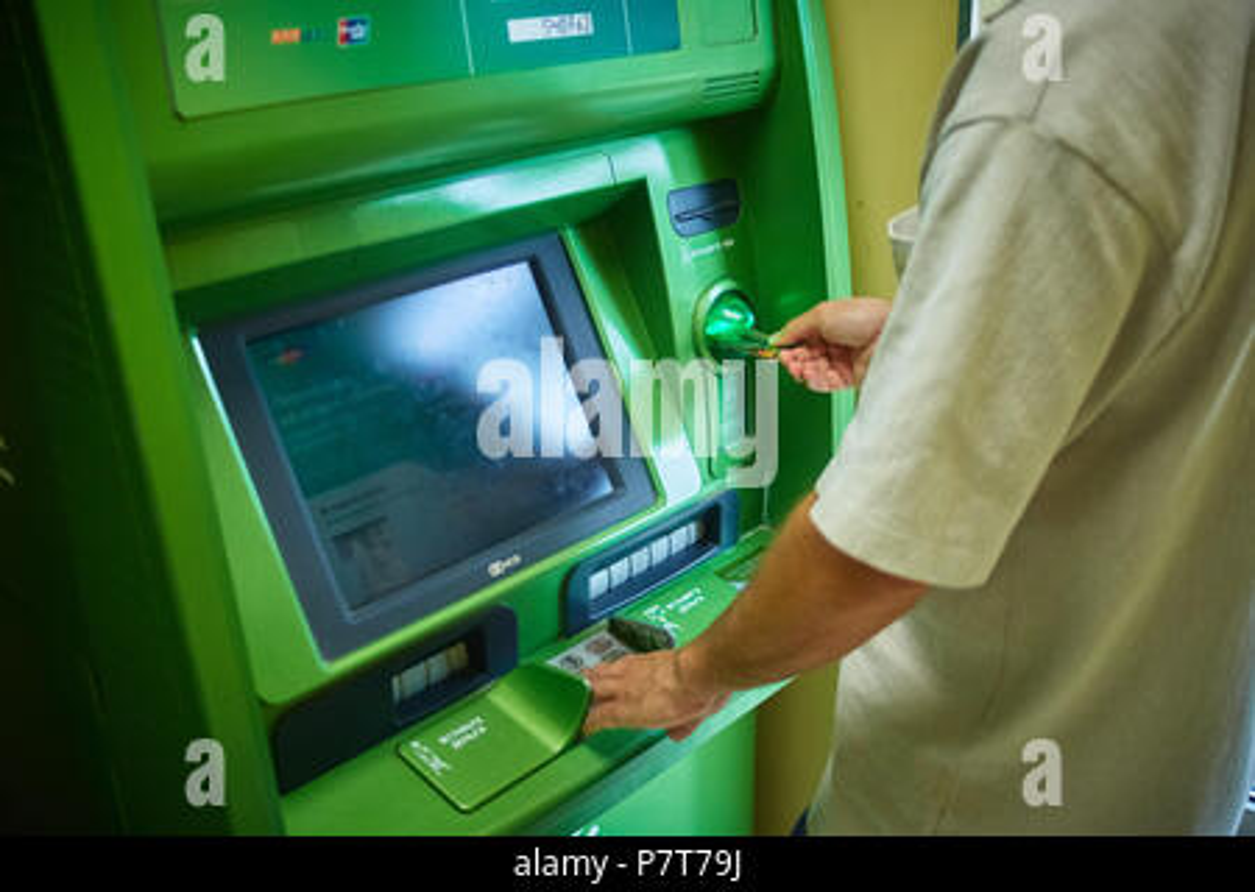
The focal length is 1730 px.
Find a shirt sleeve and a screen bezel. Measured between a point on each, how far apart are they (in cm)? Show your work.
Shirt sleeve: pixel (985, 352), depth ≈ 112.5 cm
Screen bezel: pixel (288, 491), depth ≈ 147.8 cm
Offset across the image ≈ 53.3 cm
Depth offset = 147.8 - 112.5 = 35.3 cm
Distance = √(offset across the image² + depth offset²) = √(53.3² + 35.3²) = 63.9 cm
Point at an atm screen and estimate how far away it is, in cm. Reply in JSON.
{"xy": [425, 439], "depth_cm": 158.6}
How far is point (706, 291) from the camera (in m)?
1.794
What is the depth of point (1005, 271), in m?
1.115
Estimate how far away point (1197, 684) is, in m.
1.290
